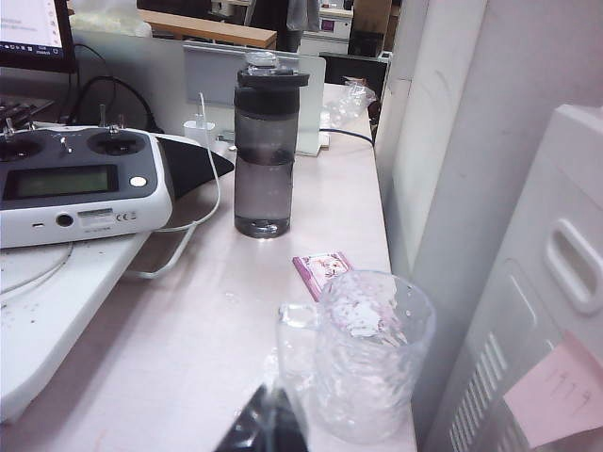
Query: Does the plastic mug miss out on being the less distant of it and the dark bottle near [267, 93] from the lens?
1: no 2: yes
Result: 1: no
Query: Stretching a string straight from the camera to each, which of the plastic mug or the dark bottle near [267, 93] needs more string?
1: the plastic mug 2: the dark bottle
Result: 2: the dark bottle
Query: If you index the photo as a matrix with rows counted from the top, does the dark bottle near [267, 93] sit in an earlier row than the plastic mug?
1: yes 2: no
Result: 1: yes
